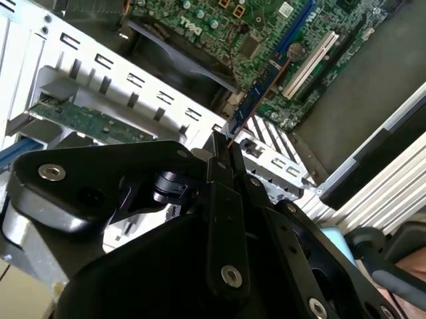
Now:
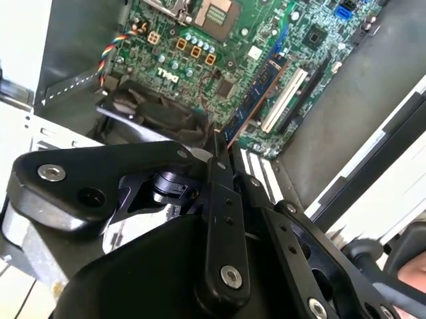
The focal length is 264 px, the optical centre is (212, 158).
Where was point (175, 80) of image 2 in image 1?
[198, 32]
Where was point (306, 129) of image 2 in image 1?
[328, 100]
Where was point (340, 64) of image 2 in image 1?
[372, 30]
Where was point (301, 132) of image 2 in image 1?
[322, 102]
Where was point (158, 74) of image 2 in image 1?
[181, 24]
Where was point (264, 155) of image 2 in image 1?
[281, 126]
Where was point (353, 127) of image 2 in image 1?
[387, 89]
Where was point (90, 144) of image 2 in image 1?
[116, 61]
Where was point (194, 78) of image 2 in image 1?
[218, 32]
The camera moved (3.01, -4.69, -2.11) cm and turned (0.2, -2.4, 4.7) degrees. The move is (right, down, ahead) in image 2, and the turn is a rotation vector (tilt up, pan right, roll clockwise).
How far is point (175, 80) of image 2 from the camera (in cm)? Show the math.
In image 1: (198, 32)
Lens distortion: small
Corrected for the turn = (198, 32) rotated by (-0.2, 2.4, -4.7) degrees = (199, 35)
Disparity in y = 35 - 80 = -45 px
Pixels from centre = 35 - 158 = -123 px
Depth = (focal length * move down - pixels from centre * move ahead) / disparity = (264 * (-4.69) - (-123) * (-2.11)) / (-45) = (-1238.16 - 259.53) / (-45) = -1497.69 / (-45) = 33.3 cm
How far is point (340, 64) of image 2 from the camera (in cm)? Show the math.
In image 1: (372, 30)
Lens distortion: small
Corrected for the turn = (372, 30) rotated by (-0.2, 2.4, -4.7) degrees = (376, 14)
Disparity in y = 14 - 64 = -50 px
Pixels from centre = 14 - 158 = -144 px
Depth = (focal length * move down - pixels from centre * move ahead) / disparity = (264 * (-4.69) - (-144) * (-2.11)) / (-50) = (-1238.16 - 303.84) / (-50) = -1542 / (-50) = 30.8 cm
